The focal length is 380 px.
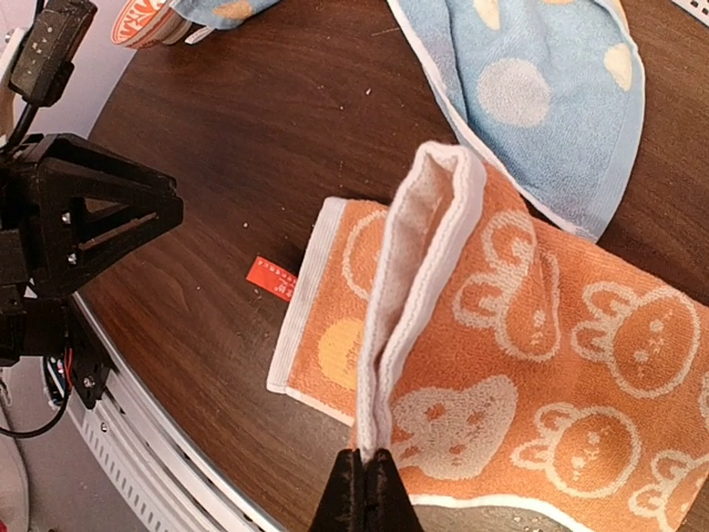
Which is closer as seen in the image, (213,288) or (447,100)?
(447,100)

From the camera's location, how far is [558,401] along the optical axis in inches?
4.62

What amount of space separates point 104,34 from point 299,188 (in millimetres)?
392

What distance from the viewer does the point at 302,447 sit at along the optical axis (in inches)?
8.49

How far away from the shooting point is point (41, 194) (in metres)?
0.119

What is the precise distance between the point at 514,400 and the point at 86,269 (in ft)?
0.642

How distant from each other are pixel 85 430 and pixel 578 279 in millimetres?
445

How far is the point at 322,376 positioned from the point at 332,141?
15.0cm

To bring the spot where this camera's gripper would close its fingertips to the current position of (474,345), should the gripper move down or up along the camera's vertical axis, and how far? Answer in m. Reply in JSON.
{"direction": "up", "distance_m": 0.028}

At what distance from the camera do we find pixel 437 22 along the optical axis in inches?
8.10

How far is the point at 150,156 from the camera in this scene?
0.316 metres

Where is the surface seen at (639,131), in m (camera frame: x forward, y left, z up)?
(0.160, -0.156, 0.074)

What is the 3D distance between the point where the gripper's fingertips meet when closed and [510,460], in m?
0.064

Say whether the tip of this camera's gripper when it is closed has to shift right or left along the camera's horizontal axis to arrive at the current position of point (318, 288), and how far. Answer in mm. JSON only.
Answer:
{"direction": "left", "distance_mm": 25}

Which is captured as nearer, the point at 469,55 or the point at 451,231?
the point at 451,231

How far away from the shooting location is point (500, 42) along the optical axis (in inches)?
7.19

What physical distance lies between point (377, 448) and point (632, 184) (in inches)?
7.60

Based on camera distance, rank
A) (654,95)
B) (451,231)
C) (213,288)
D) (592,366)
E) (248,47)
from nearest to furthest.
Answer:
(451,231)
(592,366)
(654,95)
(213,288)
(248,47)

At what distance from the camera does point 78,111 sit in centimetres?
36.3

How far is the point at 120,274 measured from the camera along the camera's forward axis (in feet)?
1.002

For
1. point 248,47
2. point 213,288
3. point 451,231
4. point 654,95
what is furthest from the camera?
point 248,47

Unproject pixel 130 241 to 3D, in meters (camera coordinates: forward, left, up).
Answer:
(0.167, 0.117, 0.012)

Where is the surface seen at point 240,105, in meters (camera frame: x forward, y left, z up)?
(0.280, 0.098, 0.130)

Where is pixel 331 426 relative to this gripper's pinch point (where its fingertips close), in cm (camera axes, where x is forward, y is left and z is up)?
(11.9, 1.9, -4.3)

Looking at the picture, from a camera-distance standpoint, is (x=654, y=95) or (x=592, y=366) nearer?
(x=592, y=366)

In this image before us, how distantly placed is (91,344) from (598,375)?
1.296ft

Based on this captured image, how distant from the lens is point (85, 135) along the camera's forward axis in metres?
0.385
